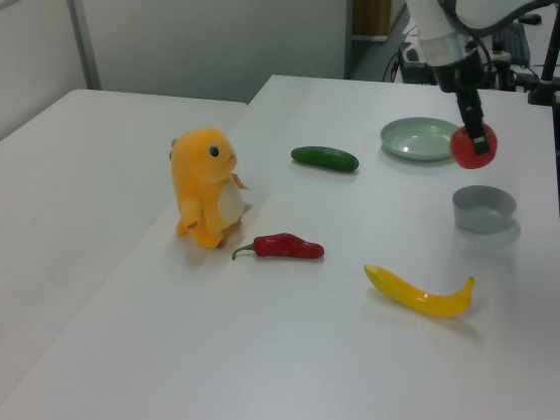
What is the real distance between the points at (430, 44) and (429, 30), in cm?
2.3
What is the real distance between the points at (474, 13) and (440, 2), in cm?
11.2
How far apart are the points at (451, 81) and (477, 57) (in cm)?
5.4
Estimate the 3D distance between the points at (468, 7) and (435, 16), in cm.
11.7
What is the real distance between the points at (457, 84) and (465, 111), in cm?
4.8
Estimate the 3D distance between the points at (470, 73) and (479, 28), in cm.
15.2
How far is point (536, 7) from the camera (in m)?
0.830
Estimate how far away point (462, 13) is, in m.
0.855
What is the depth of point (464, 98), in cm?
102.9
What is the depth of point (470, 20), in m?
0.856
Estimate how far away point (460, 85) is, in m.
1.017
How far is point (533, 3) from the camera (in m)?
0.826
